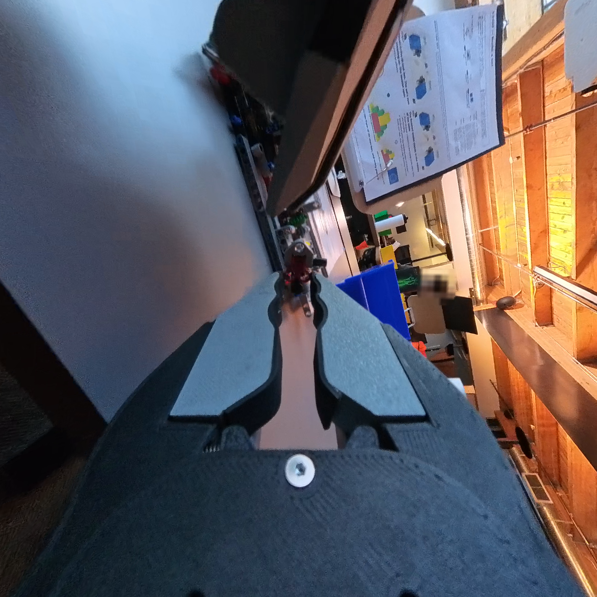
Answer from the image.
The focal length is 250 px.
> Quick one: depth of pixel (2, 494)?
3.1 in
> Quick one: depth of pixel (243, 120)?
8.4 in
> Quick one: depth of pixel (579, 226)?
138.4 in
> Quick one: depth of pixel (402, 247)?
129.7 in
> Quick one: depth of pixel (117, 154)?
4.3 in
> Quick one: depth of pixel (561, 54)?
135.7 in
